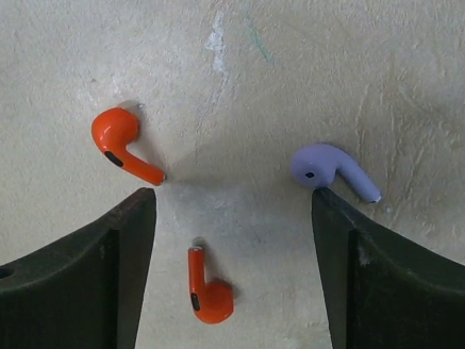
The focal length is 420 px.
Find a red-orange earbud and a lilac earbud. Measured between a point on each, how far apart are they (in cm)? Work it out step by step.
Red-orange earbud: at (117, 126), depth ≈ 14.5 cm
Lilac earbud: at (316, 163), depth ≈ 14.6 cm
Offset across the image ≈ 7.0 cm
Depth offset = 14.6 - 14.5 = 0.1 cm
Total distance = √(offset across the image² + depth offset²) = √(7.0² + 0.1²) = 7.0 cm
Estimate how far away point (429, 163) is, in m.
0.142
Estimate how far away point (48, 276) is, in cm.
7.2
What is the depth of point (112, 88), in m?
0.151
